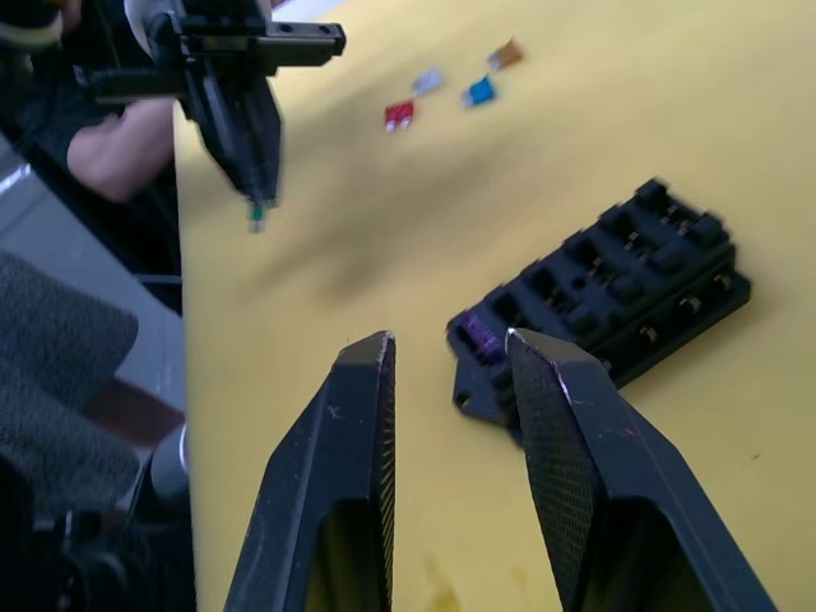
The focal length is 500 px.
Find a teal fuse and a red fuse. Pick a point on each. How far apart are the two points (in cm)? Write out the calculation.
Teal fuse: at (480, 92), depth ≈ 29.2 cm
Red fuse: at (400, 114), depth ≈ 31.6 cm
Difference in the image plane ≈ 4.7 cm
Depth difference = 31.6 - 29.2 = 2.4 cm
Distance = √(difference in the image plane² + depth difference²) = √(4.7² + 2.4²) = 5.3 cm
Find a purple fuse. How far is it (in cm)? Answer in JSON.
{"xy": [488, 344], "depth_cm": 16.4}
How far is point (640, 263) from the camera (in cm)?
16.6
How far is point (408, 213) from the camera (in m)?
0.260
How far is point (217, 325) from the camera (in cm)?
26.9
